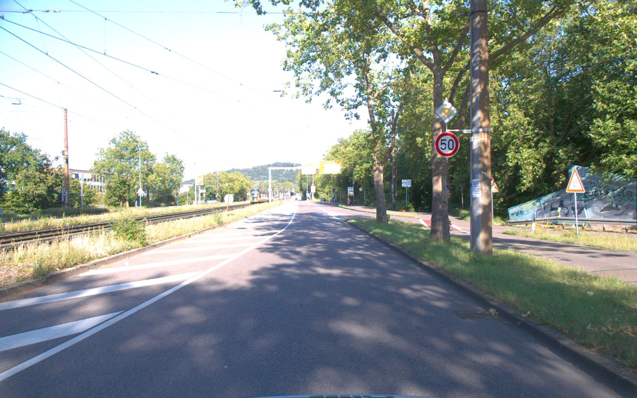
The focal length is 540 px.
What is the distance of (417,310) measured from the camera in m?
7.46

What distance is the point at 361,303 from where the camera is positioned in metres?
7.90

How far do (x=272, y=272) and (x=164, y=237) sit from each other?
296 inches

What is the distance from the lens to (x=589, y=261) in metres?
13.6

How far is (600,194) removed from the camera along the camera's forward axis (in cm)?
3187

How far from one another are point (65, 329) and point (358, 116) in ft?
82.4

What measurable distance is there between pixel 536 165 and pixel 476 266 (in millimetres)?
27414

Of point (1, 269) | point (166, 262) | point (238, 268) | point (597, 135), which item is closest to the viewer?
point (1, 269)

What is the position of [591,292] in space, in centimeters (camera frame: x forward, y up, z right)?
(833, -144, 416)

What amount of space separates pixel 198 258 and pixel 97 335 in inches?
303

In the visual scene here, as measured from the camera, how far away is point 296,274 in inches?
427

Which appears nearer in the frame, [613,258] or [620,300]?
[620,300]

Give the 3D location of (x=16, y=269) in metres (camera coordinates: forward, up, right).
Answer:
(9.57, -1.25, -5.49)

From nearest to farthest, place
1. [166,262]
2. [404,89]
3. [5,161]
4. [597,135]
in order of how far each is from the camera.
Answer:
[166,262]
[404,89]
[597,135]
[5,161]

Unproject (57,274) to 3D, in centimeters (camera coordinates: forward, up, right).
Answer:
(957, -135, -475)

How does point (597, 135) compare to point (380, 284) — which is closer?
point (380, 284)

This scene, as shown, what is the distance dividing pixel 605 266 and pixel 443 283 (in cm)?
523

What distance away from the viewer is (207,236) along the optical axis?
2099cm

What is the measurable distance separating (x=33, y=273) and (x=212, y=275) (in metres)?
3.13

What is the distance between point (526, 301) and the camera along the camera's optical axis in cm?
702

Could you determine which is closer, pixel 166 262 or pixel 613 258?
pixel 166 262

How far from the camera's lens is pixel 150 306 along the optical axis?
7.56m

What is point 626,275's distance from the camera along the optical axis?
11.3m
